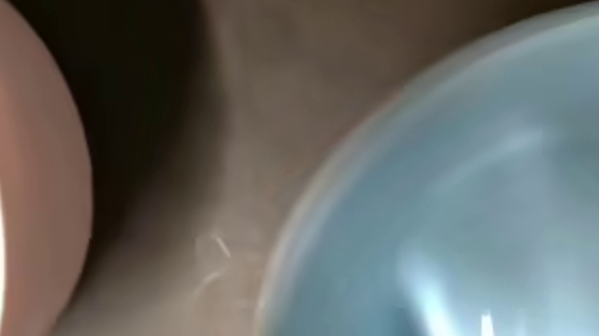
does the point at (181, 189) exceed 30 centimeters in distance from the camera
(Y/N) N
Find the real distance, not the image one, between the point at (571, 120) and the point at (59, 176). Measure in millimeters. approx 94 millimeters
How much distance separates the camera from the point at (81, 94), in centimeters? The depth is 15.9 centimeters.
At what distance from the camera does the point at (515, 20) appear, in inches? I'd say 5.2 inches.
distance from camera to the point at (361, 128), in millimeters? Roughly 143 millimeters from the viewpoint.
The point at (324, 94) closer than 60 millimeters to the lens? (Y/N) N
